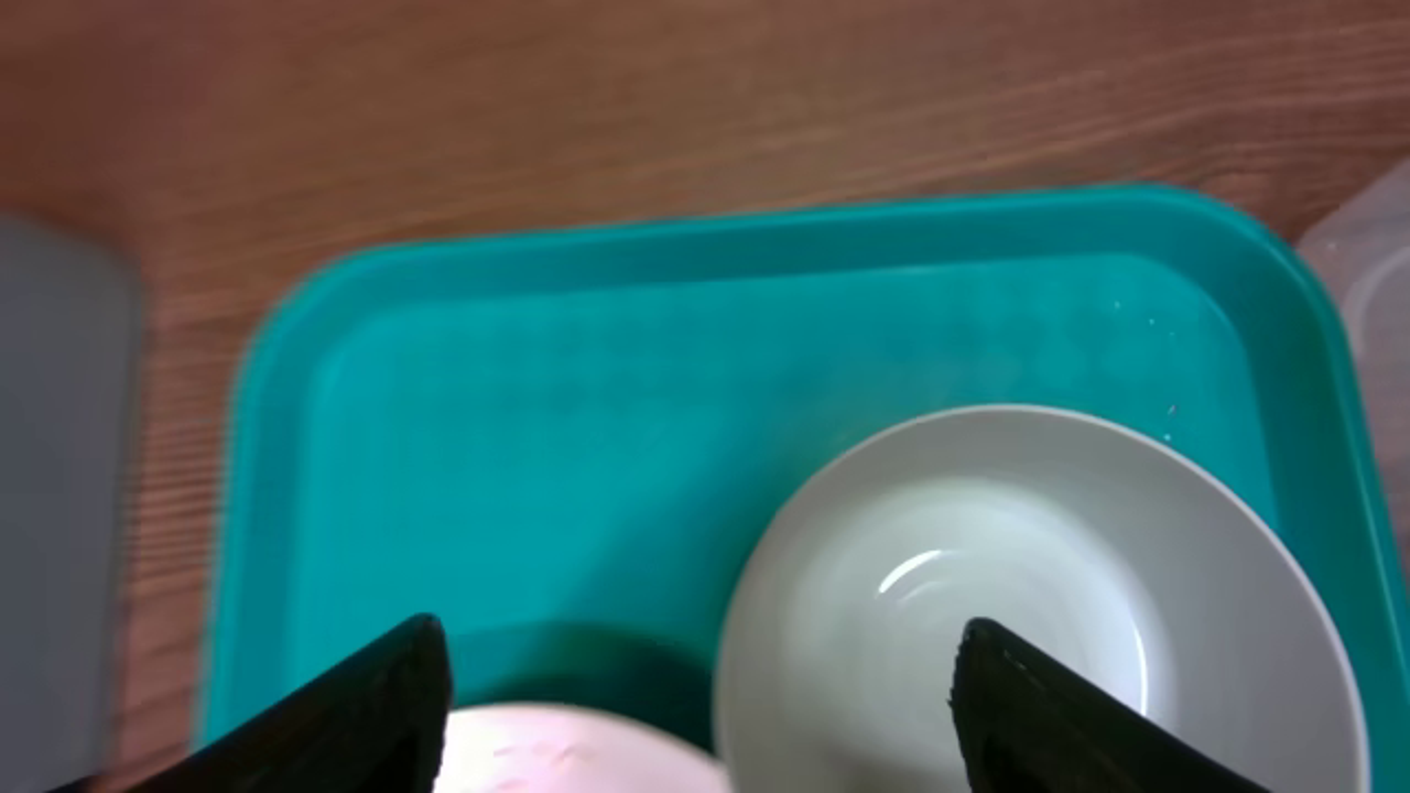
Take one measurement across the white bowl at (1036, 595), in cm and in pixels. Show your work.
Physical size ≈ 11.7 cm
Opposite edges: (732, 599), (1320, 599)
Size in pixels = 1320 − 732 = 588 px
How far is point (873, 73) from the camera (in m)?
0.23
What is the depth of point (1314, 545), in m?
0.18
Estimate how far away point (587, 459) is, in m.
0.21
